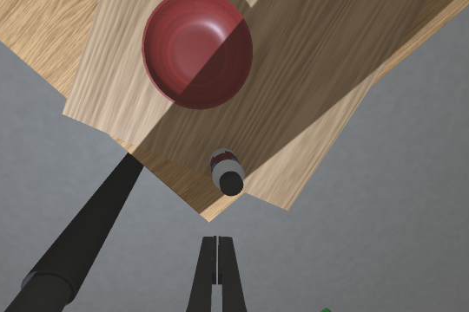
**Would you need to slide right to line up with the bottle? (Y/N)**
Y

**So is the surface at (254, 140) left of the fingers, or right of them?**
Right

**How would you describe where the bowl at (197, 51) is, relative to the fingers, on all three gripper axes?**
Left: 0.029 meters / up: 0.141 meters / forward: 0.222 meters

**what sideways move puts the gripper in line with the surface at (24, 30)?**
Left: 0.247 meters

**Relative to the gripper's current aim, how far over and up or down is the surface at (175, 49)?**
Left: 0.059 meters / up: 0.142 meters

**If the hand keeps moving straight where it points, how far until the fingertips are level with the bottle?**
Roughly 0.158 meters

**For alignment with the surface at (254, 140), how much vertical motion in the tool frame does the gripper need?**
Up: 0.010 meters

